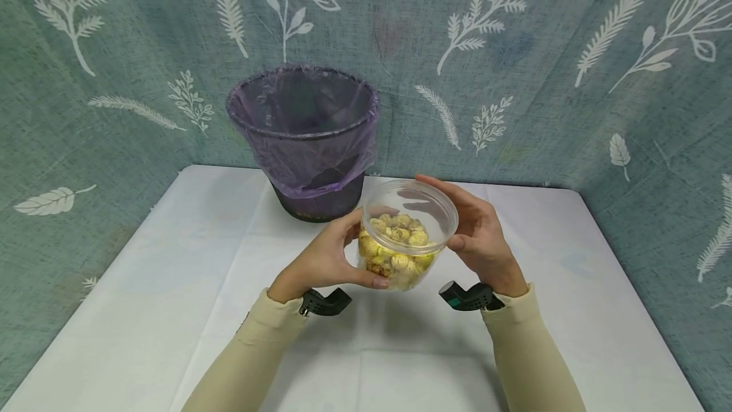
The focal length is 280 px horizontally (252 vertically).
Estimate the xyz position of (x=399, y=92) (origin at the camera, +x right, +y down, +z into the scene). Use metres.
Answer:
(0.040, -0.254, 0.560)

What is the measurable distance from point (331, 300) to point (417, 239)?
14.6cm

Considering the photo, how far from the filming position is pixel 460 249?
0.895ft

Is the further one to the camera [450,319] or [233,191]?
[233,191]

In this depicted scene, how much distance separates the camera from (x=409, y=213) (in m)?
0.37

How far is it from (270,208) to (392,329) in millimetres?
378

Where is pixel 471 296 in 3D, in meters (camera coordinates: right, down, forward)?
(0.111, 0.123, 0.335)

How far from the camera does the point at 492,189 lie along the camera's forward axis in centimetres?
69.9

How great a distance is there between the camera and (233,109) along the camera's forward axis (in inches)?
15.81

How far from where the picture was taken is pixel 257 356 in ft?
1.05

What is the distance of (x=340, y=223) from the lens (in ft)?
1.11

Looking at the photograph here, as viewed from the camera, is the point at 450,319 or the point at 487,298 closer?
the point at 487,298

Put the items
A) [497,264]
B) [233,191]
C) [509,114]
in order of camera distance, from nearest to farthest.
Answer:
[497,264] → [509,114] → [233,191]

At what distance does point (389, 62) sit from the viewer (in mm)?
524

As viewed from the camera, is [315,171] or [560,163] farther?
[560,163]

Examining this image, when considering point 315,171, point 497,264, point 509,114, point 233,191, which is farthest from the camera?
point 233,191

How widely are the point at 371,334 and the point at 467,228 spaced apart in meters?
0.27

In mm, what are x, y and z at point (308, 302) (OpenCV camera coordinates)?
(-89, 135, 344)

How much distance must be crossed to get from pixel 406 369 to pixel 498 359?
5.87 inches

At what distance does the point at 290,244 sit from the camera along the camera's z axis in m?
0.56

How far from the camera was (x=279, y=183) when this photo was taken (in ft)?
1.56

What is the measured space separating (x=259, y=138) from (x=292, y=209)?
226mm

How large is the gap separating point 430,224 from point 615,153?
521mm
